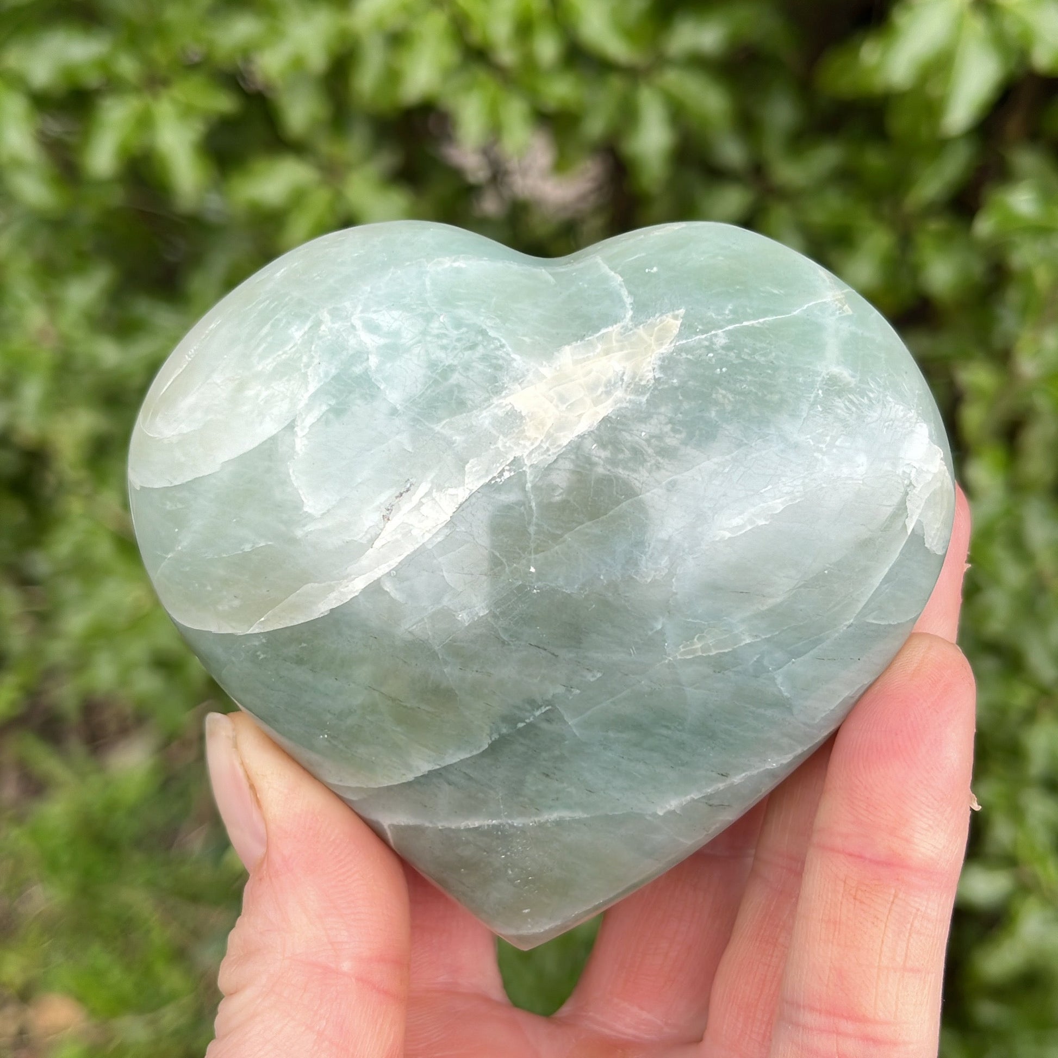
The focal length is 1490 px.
Operator: From the camera's point of view, which is nearer: the point at (x=107, y=826) or the green leaf at (x=974, y=74)?
Robot: The green leaf at (x=974, y=74)
Operator: What depth would a depth sensor at the camera report for the point at (x=279, y=708)?
Robot: Roughly 393 millimetres
Operator: Work out how far the point at (x=1041, y=29) is from the camera's viewpoint.
Robot: Roughly 427 millimetres
Operator: Roughly how far is the point at (x=107, y=826) from the green leaf at (x=974, y=74) in the actual scene?
Robot: Roughly 407 millimetres
Operator: Please verify whether the lens is less than 640 millimetres from the point at (x=1016, y=599).
Robot: Yep
Operator: Distance of the point at (x=279, y=708) relative to the point at (x=1016, y=599)?
Robot: Roughly 246 millimetres
